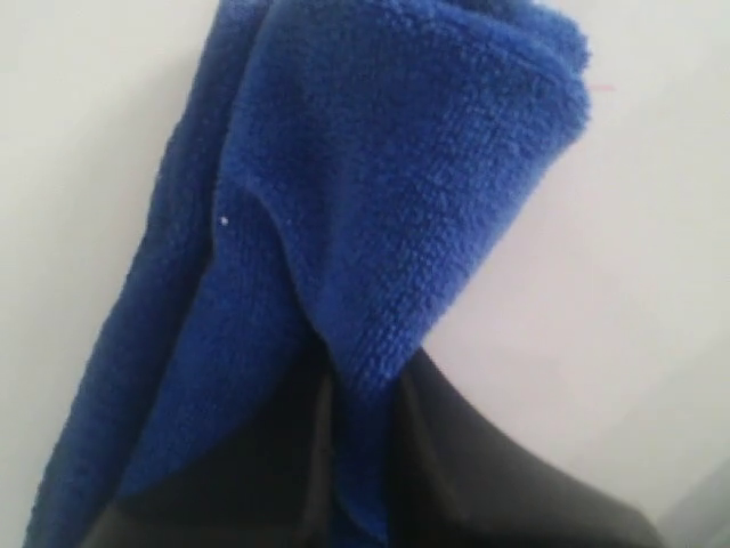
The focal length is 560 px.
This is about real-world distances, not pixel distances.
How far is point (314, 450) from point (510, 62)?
66mm

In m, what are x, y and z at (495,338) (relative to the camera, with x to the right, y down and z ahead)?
(0.034, 0.023, 0.145)

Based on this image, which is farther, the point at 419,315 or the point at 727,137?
the point at 727,137

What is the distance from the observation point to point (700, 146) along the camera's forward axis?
0.145m

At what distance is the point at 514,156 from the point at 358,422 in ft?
0.171

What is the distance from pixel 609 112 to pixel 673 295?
49mm

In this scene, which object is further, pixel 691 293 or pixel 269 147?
pixel 691 293

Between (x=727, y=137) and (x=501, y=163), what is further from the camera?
(x=727, y=137)

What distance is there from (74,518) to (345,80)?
113mm

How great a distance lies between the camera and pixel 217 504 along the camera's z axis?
0.056 meters

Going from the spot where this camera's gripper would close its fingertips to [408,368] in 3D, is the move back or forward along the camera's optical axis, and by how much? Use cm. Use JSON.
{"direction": "back", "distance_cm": 2.2}

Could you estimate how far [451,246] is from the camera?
0.312 feet

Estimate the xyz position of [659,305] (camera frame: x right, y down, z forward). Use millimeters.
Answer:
(76, 14, 145)

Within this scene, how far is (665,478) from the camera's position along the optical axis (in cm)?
14.5

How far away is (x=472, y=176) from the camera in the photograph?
93 mm

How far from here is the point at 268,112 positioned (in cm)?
10.8

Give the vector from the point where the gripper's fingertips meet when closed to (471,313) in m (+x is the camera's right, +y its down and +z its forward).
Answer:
(0.026, -0.015, 0.025)

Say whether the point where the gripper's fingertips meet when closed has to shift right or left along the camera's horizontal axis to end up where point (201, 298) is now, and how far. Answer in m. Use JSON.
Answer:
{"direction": "left", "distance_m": 0.036}

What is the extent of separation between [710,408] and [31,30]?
0.196 metres

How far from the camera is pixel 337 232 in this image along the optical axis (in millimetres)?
101

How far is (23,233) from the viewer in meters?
0.143

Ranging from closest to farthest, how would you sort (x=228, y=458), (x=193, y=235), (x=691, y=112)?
(x=228, y=458), (x=193, y=235), (x=691, y=112)

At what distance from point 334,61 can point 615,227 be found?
88mm

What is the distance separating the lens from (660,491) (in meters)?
0.146

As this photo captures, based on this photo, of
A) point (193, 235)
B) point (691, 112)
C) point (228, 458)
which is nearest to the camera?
point (228, 458)

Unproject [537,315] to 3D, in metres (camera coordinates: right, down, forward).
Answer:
(0.045, 0.017, 0.145)

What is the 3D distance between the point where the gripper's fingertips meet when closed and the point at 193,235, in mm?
52
